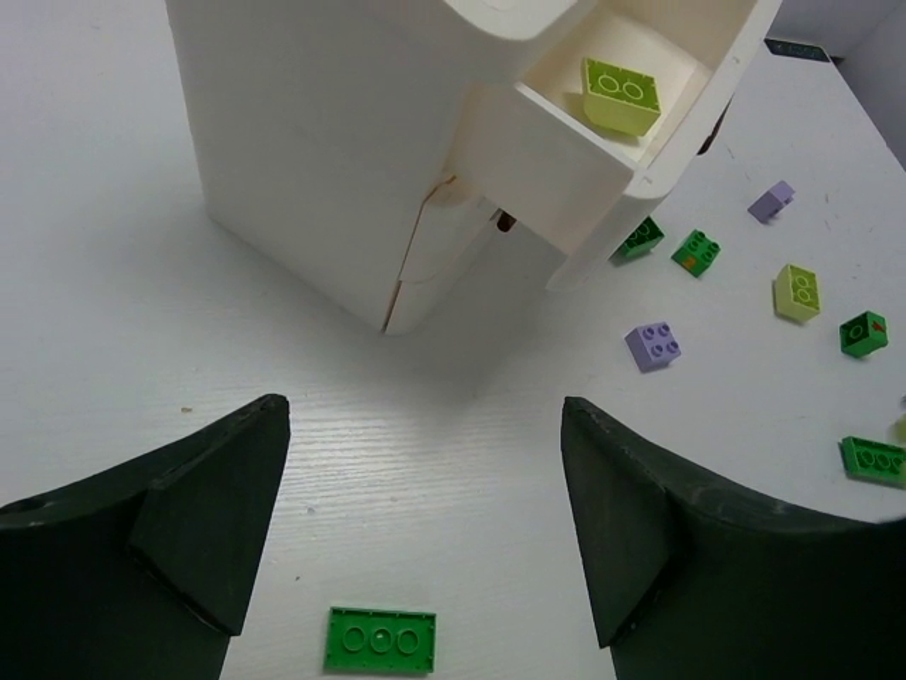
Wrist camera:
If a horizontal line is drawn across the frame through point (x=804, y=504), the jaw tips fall above it.
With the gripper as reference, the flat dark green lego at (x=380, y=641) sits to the left.
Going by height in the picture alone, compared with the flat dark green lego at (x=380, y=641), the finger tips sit higher.
